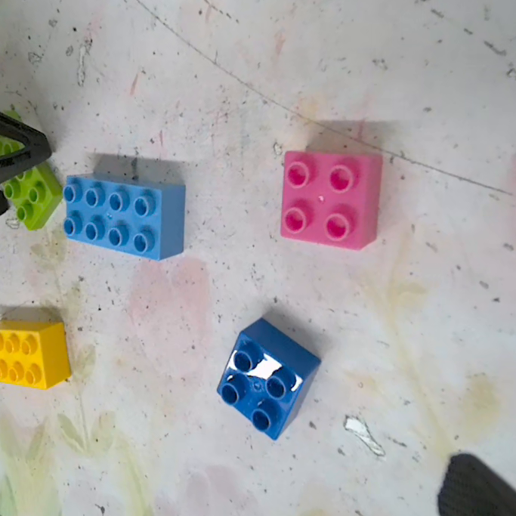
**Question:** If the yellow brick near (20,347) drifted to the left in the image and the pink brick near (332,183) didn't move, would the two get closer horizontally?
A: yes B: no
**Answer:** B

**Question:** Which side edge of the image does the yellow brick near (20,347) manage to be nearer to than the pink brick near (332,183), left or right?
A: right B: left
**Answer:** B

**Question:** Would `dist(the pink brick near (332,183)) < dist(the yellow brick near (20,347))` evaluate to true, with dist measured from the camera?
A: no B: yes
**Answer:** B

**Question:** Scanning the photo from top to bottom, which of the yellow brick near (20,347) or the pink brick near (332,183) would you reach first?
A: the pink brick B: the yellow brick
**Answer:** A

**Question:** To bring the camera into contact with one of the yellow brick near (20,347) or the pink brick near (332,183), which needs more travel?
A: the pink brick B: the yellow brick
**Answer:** B

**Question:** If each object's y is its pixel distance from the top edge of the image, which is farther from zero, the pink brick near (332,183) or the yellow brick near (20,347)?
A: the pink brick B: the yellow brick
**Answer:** B

